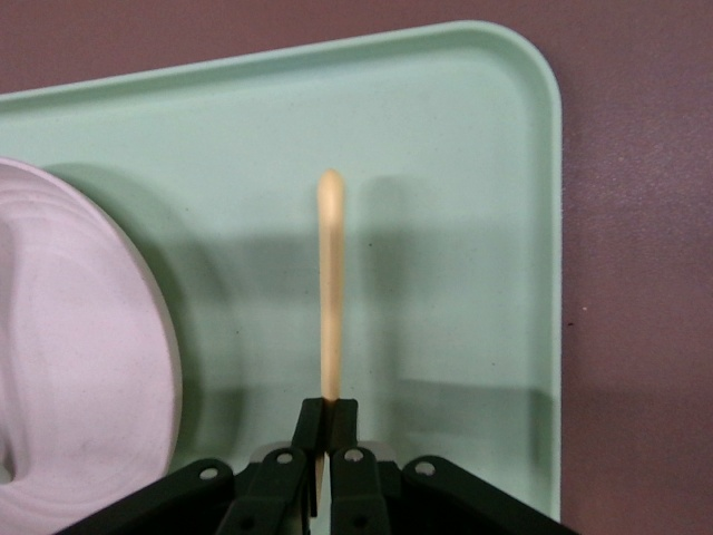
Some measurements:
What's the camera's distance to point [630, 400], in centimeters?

Close to 16.0 cm.

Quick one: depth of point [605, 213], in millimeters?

156 mm, roughly.

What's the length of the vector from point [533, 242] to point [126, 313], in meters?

Estimated: 0.186 m.

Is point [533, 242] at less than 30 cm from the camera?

Yep

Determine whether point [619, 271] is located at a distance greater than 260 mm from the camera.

Nope

